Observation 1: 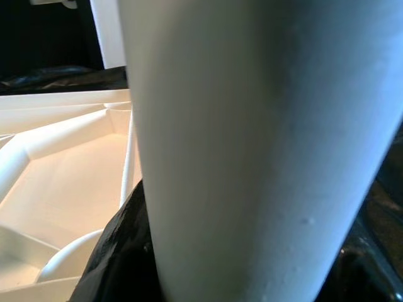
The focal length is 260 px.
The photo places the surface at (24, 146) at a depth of 26.6 cm.
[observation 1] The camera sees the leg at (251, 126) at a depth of 4.5 cm.
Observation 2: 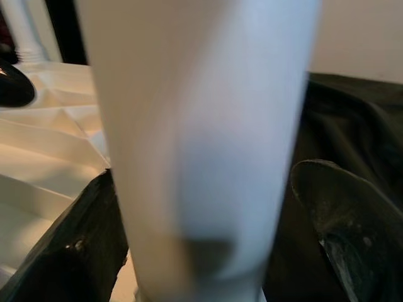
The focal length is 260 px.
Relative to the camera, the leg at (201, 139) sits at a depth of 5.1 cm.
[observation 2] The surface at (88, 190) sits 7.0 cm from the camera.
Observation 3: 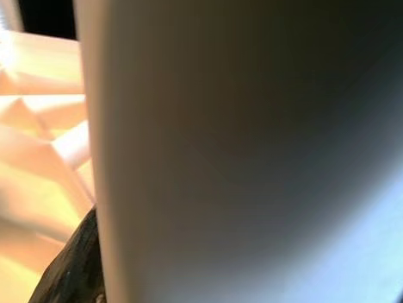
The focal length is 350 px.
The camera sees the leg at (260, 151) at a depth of 4.4 cm.
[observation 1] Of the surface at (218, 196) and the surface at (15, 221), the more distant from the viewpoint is the surface at (15, 221).
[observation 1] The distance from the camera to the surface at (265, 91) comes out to 4.2 cm.
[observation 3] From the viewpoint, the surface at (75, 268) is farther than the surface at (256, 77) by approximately 2.0 cm.
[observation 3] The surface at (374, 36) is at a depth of 4.0 cm.
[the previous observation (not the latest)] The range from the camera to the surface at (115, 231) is 7.1 cm.
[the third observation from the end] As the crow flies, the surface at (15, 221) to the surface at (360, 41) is 23.1 cm.
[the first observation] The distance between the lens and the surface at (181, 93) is 4.6 cm.
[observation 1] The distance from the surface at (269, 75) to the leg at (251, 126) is 0.9 cm.
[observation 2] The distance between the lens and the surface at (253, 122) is 5.3 cm.
